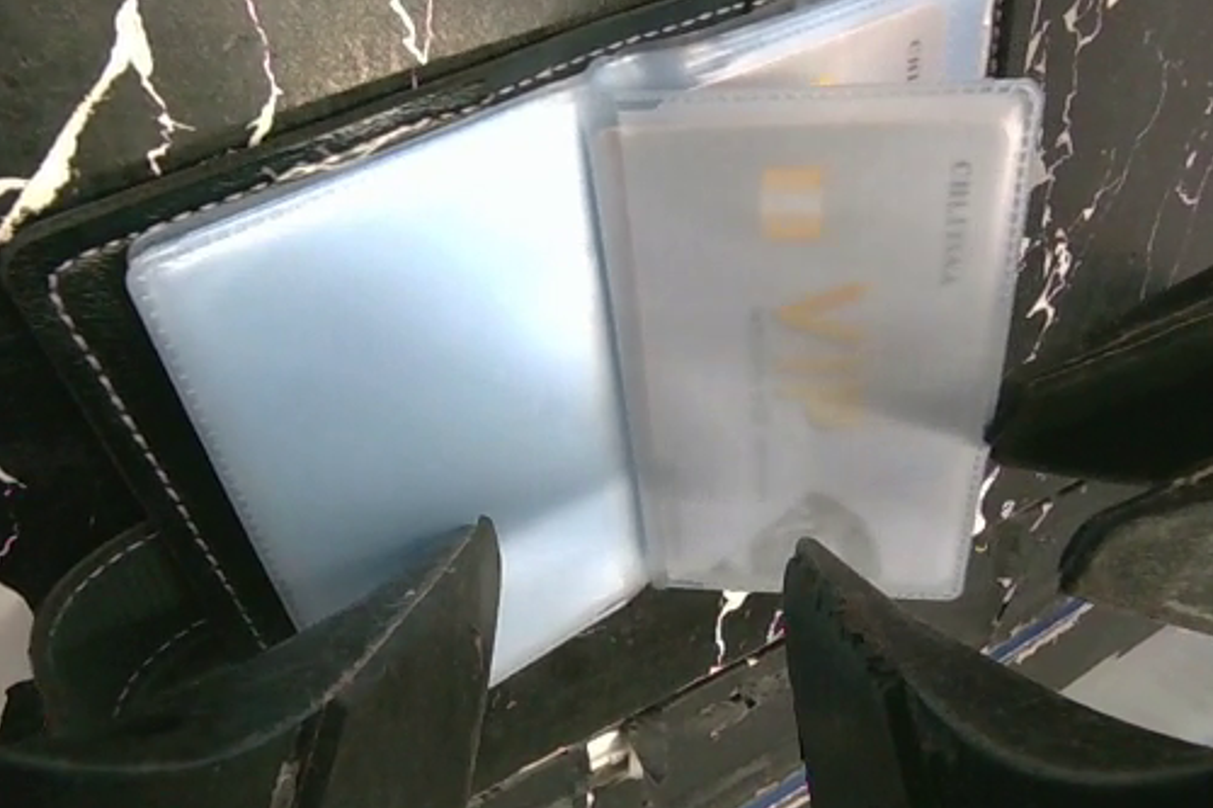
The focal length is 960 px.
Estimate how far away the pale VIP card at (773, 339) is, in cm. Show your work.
True size ~ 5.5 cm
Endpoints: (622, 339), (1003, 339)
Size in pixels = 1003 - 622 = 381 px
Distance from the camera = focal length * true size / size in pixels = 960 * 5.5 / 381 = 13.9 cm
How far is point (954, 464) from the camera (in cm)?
14.9
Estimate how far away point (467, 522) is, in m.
0.142
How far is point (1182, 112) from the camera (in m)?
0.233
